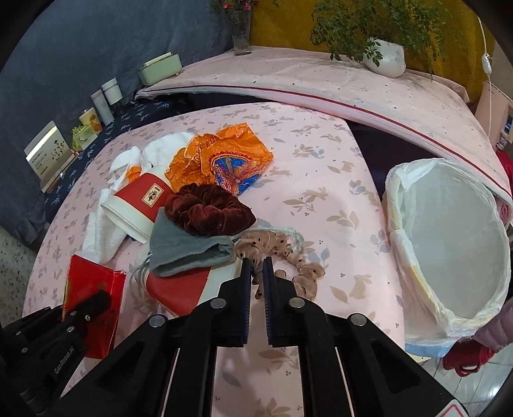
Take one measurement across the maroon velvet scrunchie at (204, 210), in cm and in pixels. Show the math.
True span ≈ 8.4 cm
Edge pixels: (164, 207), (252, 212)
Span in pixels = √((252 − 164)² + (212 − 207)²) = 88 px
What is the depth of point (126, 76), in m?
0.636
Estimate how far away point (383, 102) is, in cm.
29.4
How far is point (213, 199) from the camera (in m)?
0.189
